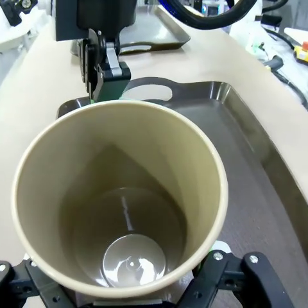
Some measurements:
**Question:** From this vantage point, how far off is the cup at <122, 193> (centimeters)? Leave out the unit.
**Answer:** 16.8

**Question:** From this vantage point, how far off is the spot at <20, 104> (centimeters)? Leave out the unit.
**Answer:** 39.5

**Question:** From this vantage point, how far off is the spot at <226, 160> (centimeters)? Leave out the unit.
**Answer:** 29.7

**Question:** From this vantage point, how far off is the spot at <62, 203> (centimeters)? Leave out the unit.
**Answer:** 13.0

